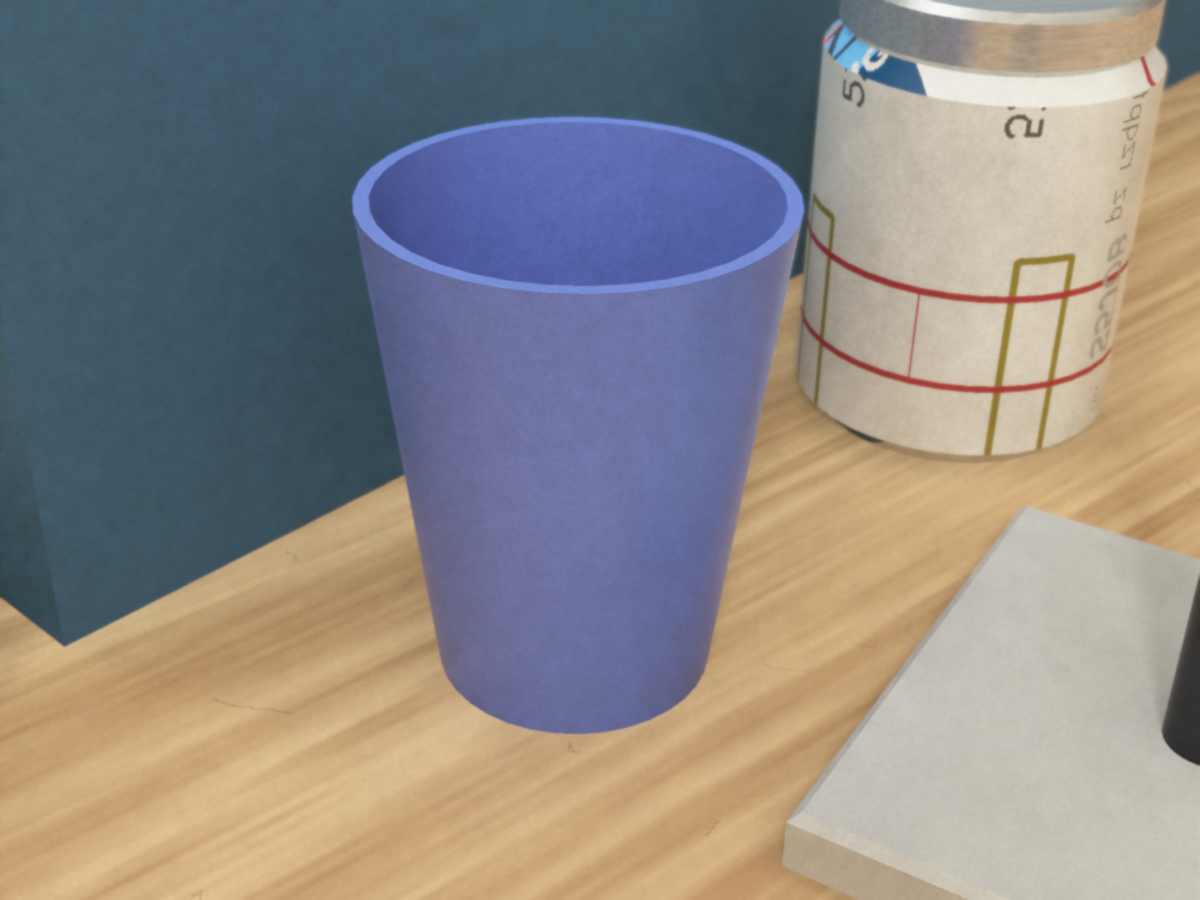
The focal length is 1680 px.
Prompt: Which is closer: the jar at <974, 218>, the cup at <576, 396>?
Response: cup

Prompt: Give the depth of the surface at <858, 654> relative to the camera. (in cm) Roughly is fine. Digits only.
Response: 37

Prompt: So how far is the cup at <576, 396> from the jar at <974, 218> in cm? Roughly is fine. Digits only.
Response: 15

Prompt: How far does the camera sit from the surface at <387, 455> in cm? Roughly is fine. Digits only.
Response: 42

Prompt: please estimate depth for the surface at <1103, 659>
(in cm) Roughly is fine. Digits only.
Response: 35

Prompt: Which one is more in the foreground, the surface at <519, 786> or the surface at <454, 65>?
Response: surface at <519, 786>

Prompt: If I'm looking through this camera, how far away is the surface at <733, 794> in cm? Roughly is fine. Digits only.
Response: 33

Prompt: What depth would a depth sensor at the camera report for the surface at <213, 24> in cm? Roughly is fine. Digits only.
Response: 34

